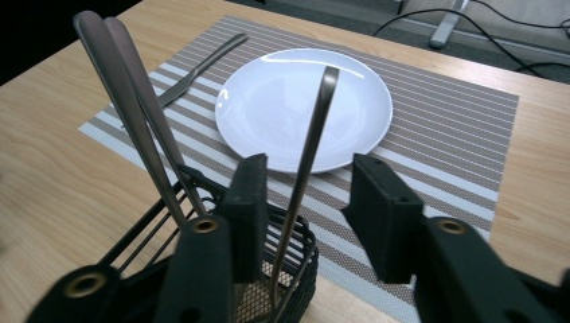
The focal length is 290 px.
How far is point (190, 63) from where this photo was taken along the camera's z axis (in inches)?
16.74

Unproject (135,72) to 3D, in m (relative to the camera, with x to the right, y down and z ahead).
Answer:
(-0.068, -0.041, 0.132)

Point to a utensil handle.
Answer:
(309, 143)

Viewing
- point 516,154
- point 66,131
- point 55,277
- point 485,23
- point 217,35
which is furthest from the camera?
point 485,23

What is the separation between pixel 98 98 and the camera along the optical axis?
392mm

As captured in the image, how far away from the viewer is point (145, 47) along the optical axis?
45.9cm

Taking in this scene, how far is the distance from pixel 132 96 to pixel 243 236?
0.296ft

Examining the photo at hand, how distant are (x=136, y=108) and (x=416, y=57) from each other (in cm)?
38.7

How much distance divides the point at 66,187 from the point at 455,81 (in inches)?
18.47

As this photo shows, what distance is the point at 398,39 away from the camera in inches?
56.86

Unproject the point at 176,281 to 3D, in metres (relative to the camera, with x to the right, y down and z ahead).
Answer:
(-0.019, 0.022, 0.052)

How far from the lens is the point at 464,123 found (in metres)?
0.325

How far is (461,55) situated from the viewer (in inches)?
52.51

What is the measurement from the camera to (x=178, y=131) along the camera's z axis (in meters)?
0.348

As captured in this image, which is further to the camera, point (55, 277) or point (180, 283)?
point (55, 277)

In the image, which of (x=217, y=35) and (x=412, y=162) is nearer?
(x=412, y=162)

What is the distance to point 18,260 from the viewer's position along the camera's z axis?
26.6cm

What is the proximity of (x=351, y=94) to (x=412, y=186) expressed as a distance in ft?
0.442
